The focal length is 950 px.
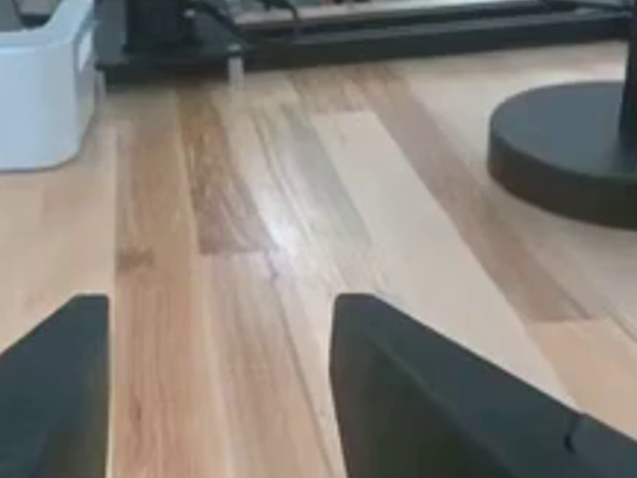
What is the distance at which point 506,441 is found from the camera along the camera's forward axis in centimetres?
7.5

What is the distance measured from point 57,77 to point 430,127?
24.4 cm

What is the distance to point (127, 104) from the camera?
0.685m

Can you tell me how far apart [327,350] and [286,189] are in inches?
6.31

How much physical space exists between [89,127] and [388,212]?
0.769 ft

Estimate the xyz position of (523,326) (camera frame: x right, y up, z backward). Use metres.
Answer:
(0.084, -0.036, -0.433)

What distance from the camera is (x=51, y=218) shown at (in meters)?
0.524

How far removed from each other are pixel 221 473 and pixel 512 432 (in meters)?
0.283

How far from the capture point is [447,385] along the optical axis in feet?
0.280

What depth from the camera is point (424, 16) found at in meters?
0.824

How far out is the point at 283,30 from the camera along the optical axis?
79.2cm

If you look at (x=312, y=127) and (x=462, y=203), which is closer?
(x=462, y=203)

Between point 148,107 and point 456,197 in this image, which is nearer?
point 456,197

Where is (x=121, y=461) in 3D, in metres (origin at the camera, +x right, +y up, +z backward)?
(-0.073, -0.082, -0.350)

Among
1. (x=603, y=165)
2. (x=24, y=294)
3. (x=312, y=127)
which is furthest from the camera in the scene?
(x=312, y=127)

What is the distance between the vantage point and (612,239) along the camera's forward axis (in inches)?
19.80

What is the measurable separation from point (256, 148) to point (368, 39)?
0.660ft

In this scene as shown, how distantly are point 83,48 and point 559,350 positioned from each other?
35.8cm

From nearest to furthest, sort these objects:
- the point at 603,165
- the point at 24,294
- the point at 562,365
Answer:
the point at 562,365 < the point at 24,294 < the point at 603,165

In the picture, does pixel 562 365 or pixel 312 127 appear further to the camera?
pixel 312 127

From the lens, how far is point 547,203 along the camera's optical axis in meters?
0.529

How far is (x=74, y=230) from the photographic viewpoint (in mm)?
510

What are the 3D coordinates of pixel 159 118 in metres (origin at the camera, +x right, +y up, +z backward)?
(-0.112, 0.085, -0.659)
